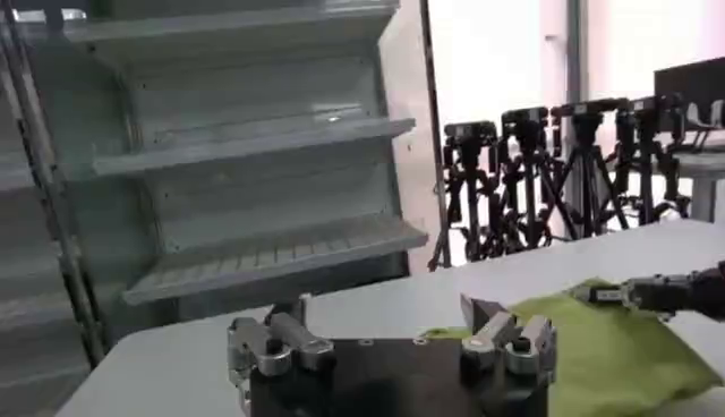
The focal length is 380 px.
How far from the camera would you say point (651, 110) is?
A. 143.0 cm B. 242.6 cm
A. 143.0 cm
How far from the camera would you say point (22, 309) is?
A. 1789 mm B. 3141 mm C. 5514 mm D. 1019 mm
D. 1019 mm
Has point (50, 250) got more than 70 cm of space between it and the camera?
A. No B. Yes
B. Yes
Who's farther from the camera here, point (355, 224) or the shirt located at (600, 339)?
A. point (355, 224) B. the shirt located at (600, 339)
A. point (355, 224)
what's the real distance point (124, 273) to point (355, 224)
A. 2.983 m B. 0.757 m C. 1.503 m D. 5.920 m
B. 0.757 m
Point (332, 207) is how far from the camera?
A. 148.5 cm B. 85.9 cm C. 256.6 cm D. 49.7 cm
A. 148.5 cm
